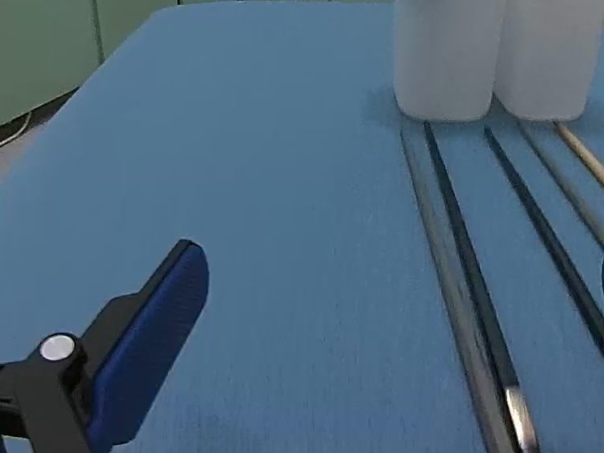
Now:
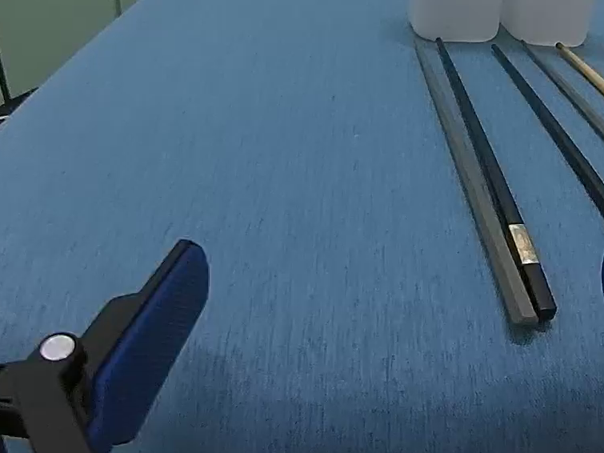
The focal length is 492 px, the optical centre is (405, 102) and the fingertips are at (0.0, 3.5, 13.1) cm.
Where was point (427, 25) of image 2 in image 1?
[414, 105]
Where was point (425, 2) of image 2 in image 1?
[411, 80]
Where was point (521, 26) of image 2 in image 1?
[515, 98]
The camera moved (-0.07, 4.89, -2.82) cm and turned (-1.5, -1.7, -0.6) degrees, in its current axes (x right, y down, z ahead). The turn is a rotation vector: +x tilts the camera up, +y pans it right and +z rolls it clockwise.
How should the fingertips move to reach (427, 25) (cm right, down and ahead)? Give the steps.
Same point in image 1: (414, 105)
Lens distortion: small
With the camera's turn undone = (414, 105) rotated by (1.5, 1.7, 0.6) degrees = (429, 92)
Parallax in y = 92 - 25 = 67 px
Pixels from centre = 92 - 102 = -10 px
Depth = (focal length * move down - pixels from centre * move ahead) / parallax = (492 * 4.89 - (-10) * (-2.82)) / 67 = (2405.88 - 28.2) / 67 = 2377.68 / 67 = 35.5 cm
Right of the camera = (x - centre x) * depth / focal length = (427 - 405) * 35.5 / 492 = 1.6 cm
Down from the camera = (y - centre y) * depth / focal length = (25 - 102) * 35.5 / 492 = -5.6 cm
Offset = (right, down, depth) - fingertips = (1.6, -5.6, 35.5) - (0.0, 3.5, 13.1) = (1.6, -9.1, 22.4) cm
Would the fingertips close on that exact spot? no
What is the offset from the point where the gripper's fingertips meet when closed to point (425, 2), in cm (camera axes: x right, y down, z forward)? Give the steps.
Same point in image 1: (411, 80)
Lens distortion: small
With the camera's turn undone = (411, 80) rotated by (1.5, 1.7, 0.6) degrees = (426, 67)
Parallax in y = 67 - 2 = 65 px
Pixels from centre = 67 - 102 = -35 px
Depth = (focal length * move down - pixels from centre * move ahead) / parallax = (492 * 4.89 - (-35) * (-2.82)) / 65 = (2405.88 - 98.7) / 65 = 2307.18 / 65 = 35.5 cm
Right of the camera = (x - centre x) * depth / focal length = (425 - 405) * 35.5 / 492 = 1.4 cm
Down from the camera = (y - centre y) * depth / focal length = (2 - 102) * 35.5 / 492 = -7.2 cm
Offset = (right, down, depth) - fingertips = (1.4, -7.2, 35.5) - (0.0, 3.5, 13.1) = (1.4, -10.7, 22.4) cm
Would the fingertips close on that exact spot? no
